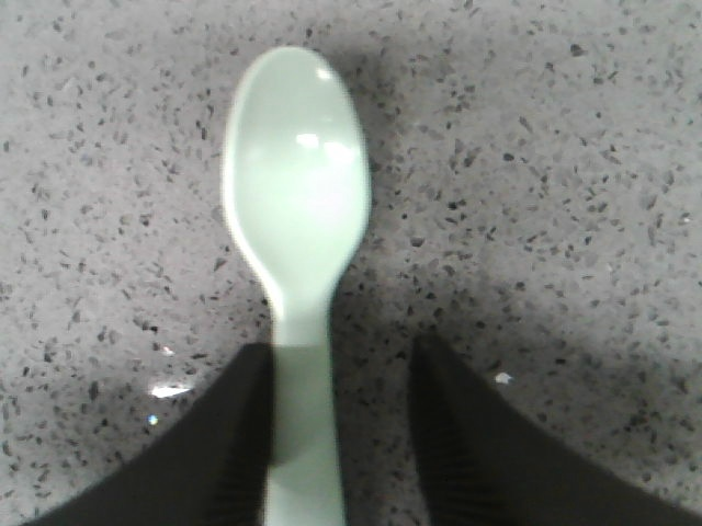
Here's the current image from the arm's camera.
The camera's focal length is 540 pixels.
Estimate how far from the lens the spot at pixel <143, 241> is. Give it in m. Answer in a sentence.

Judging by eye, the spot at pixel <143, 241> is 0.132 m from the camera.

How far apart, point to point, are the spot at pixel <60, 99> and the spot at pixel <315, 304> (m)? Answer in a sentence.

In the real scene, the spot at pixel <60, 99> and the spot at pixel <315, 304> are separated by 0.082 m, point to point.

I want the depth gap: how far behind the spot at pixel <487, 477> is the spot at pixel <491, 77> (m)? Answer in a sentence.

Taking the spot at pixel <487, 477> as the reference, the spot at pixel <491, 77> is farther away by 0.062 m.

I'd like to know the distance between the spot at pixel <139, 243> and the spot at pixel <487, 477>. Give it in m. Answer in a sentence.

The spot at pixel <487, 477> lies at a distance from the spot at pixel <139, 243> of about 0.096 m.

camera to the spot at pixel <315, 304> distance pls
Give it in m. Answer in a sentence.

The distance from the camera to the spot at pixel <315, 304> is 0.119 m.

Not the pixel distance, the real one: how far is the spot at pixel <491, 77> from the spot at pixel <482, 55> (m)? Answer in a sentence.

Going straight from the spot at pixel <491, 77> to the spot at pixel <482, 55> covers 0.006 m.

